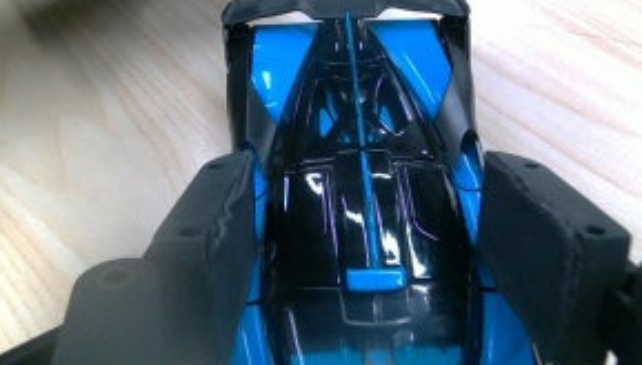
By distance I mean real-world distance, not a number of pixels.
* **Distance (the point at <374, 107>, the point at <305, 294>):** 4 centimetres
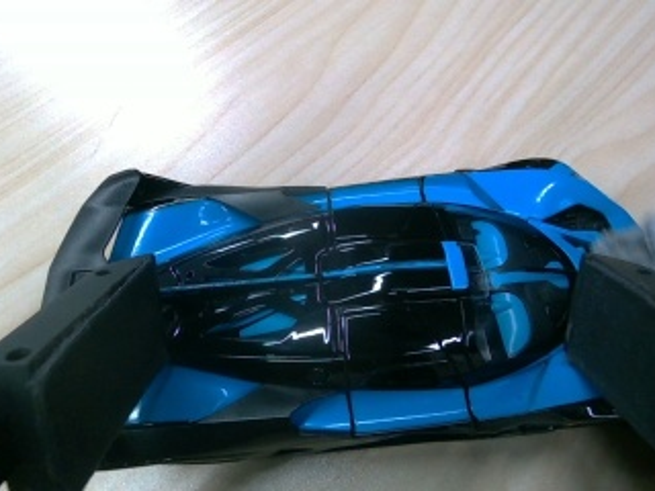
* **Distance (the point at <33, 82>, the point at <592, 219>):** 20 centimetres
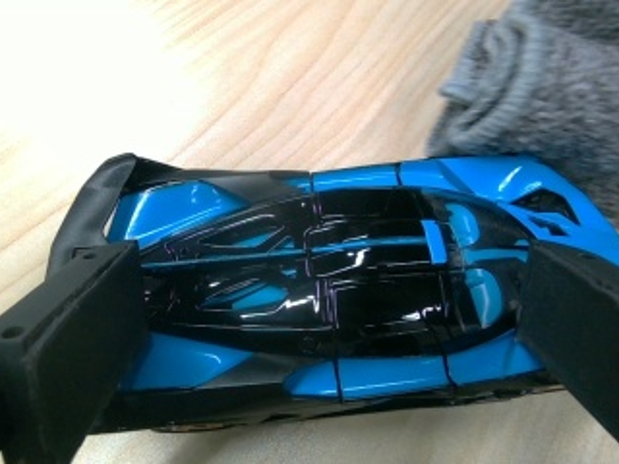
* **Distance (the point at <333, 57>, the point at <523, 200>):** 10 centimetres
